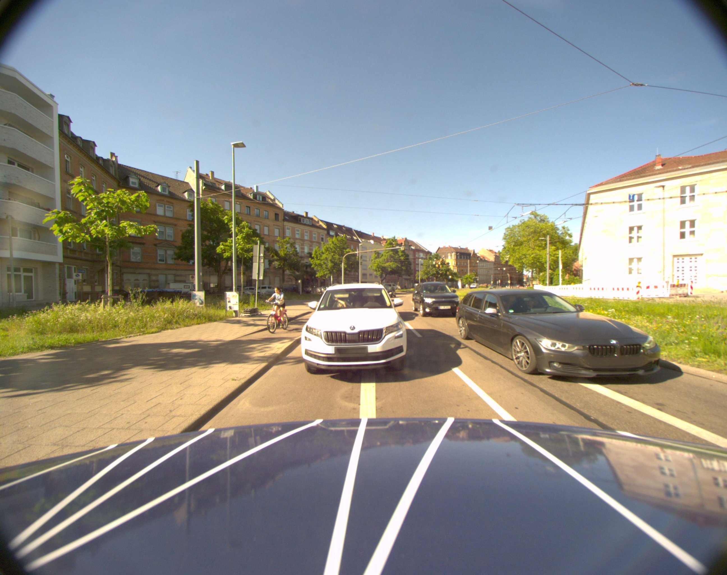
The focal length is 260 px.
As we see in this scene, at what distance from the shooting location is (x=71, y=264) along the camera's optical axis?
25295 mm

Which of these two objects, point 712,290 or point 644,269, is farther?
point 644,269

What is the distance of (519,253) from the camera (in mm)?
53629

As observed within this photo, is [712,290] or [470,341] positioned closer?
[470,341]

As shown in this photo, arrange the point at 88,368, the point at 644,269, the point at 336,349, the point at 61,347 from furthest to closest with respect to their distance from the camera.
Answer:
the point at 644,269, the point at 61,347, the point at 88,368, the point at 336,349

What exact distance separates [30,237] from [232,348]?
3128 centimetres

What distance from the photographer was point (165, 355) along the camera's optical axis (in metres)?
6.06

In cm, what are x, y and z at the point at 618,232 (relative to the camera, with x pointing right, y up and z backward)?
(2896, 660, -2918)

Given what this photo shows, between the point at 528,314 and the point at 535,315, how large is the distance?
0.15 meters

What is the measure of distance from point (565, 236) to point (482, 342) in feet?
205

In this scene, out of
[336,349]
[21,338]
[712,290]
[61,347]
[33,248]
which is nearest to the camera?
[336,349]

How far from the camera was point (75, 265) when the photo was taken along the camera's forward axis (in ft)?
84.7

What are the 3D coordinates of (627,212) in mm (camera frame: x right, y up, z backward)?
(29525, 8658, -28661)

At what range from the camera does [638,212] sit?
28130mm

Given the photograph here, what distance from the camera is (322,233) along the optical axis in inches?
2566

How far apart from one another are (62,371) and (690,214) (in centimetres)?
4500

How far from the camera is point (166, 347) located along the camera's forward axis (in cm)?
678

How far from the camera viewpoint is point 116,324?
8.16m

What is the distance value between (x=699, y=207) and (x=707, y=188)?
5.86 feet

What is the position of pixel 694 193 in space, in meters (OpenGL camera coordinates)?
(33.25, 9.72, -25.74)

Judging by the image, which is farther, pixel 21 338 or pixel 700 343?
pixel 21 338

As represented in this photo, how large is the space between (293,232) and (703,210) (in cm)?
6001

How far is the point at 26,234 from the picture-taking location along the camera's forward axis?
22.7 m
